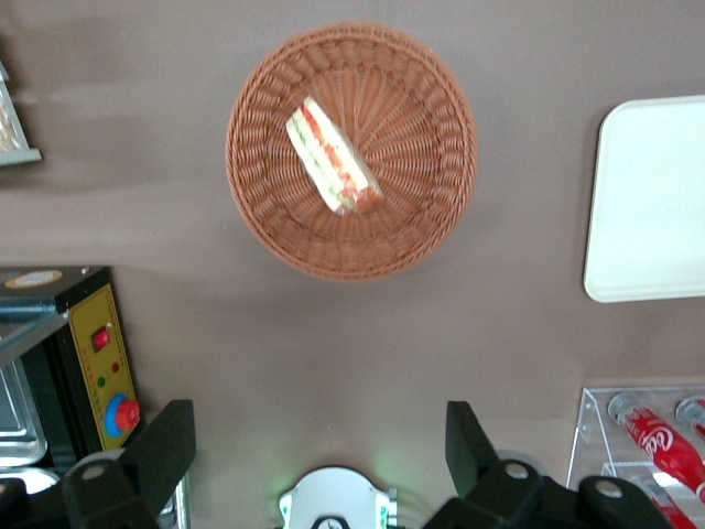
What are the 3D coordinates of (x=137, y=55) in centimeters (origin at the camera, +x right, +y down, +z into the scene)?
(-26.3, -25.8, 51.0)

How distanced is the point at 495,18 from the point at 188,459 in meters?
0.55

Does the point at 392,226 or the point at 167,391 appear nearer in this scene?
the point at 392,226

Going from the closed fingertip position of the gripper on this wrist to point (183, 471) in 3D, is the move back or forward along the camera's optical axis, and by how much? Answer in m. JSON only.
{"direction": "back", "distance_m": 0.026}

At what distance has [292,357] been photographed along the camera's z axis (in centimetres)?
64.9

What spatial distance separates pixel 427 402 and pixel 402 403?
40mm

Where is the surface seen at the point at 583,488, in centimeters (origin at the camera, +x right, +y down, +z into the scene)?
(5.2, 5.0, 9.7)

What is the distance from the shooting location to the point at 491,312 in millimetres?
620

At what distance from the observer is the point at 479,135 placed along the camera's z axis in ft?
1.76

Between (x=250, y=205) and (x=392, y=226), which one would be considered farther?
(x=392, y=226)

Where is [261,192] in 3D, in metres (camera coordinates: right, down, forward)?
(-0.118, -0.098, 0.538)

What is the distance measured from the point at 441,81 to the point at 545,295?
337 mm

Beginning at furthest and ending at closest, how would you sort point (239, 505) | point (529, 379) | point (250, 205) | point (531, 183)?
point (239, 505) → point (529, 379) → point (531, 183) → point (250, 205)

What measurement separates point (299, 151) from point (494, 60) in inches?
10.21

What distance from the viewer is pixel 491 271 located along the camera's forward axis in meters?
0.60

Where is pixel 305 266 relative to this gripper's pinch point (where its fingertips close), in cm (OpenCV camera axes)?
(-5.1, -5.8, 37.6)

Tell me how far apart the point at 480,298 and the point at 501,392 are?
16.9 cm

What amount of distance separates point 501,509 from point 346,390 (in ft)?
1.96

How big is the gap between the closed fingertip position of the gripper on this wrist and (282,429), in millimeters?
579

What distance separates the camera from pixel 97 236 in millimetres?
587

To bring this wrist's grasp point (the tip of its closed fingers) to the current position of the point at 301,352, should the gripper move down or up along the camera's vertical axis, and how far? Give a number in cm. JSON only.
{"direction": "down", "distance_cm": 7.1}

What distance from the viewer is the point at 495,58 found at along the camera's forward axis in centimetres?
50.9

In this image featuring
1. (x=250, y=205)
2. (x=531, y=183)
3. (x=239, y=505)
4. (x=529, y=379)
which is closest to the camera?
(x=250, y=205)

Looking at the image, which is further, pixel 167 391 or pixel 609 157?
pixel 167 391

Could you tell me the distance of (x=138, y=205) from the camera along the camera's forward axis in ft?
1.87

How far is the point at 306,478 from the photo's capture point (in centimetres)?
68.7

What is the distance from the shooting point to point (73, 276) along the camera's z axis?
1.809ft
